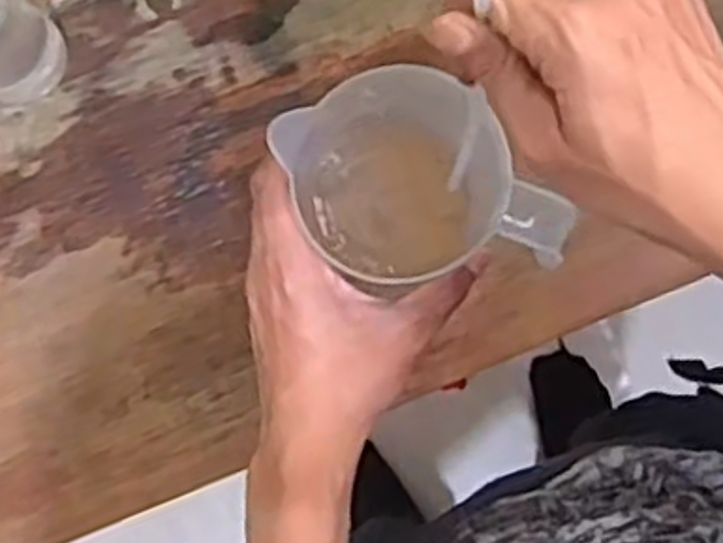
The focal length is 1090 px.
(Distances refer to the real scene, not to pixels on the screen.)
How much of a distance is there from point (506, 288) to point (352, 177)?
174mm

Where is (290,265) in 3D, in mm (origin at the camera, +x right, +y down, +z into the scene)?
(-33, -3, 511)

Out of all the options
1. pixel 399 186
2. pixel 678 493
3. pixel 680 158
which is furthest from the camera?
pixel 399 186

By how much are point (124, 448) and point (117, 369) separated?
51 millimetres

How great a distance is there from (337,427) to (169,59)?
1.148 feet

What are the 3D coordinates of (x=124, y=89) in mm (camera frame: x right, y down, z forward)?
(-165, -127, 751)

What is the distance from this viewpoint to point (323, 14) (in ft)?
2.47

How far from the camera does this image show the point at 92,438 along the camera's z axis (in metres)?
0.73

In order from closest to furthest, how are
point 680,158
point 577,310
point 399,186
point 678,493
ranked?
point 680,158, point 678,493, point 399,186, point 577,310

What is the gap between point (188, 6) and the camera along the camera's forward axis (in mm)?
755

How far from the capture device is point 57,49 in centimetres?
75.0

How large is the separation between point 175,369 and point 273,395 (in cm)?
23.6

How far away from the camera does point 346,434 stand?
0.51 m

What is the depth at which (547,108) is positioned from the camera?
374 millimetres

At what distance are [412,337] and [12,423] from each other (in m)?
0.34

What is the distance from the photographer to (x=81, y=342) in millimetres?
739

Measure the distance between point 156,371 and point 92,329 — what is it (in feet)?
0.17

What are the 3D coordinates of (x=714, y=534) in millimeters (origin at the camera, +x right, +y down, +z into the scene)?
(139, 102, 442)

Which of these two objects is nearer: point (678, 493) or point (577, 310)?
point (678, 493)

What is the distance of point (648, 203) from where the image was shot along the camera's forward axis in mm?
366

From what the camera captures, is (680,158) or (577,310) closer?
(680,158)

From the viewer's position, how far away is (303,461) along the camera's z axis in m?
0.50
